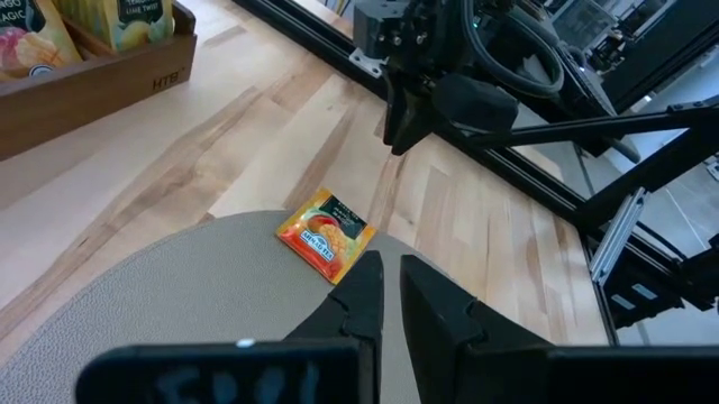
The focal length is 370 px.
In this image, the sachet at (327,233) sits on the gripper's left.
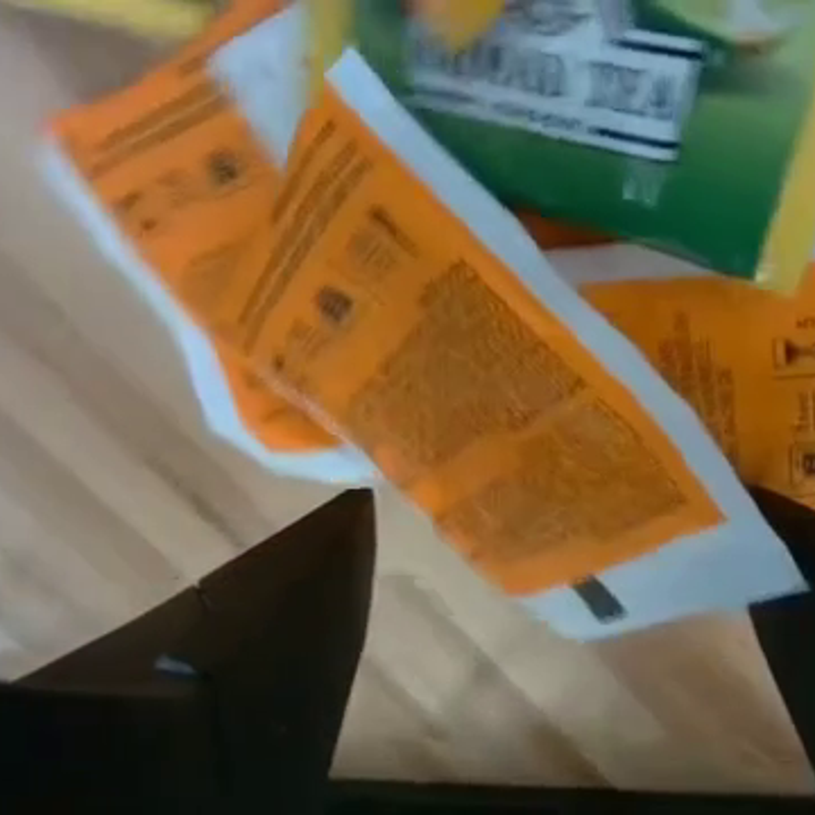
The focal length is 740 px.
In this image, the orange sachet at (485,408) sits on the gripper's left.
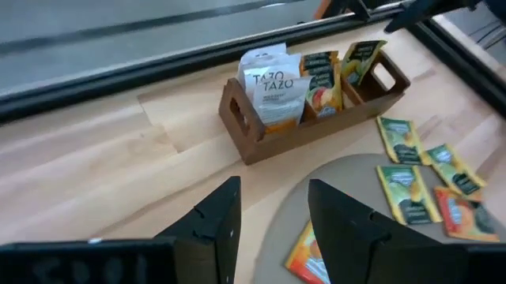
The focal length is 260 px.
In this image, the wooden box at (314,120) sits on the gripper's right.
